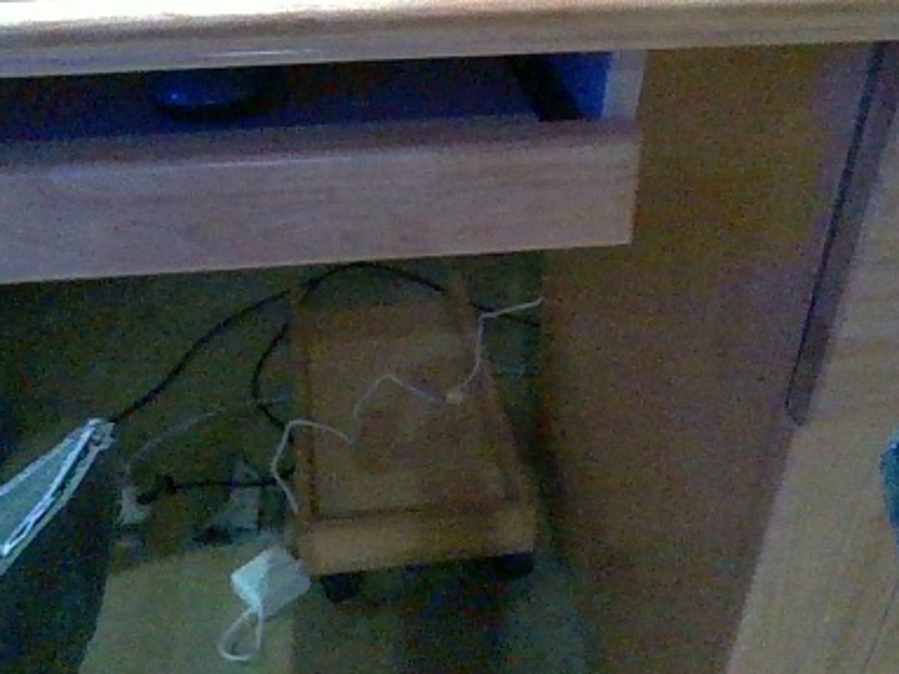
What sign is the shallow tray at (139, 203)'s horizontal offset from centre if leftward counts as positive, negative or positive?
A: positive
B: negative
A
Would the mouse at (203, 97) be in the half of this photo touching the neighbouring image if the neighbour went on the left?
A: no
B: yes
B
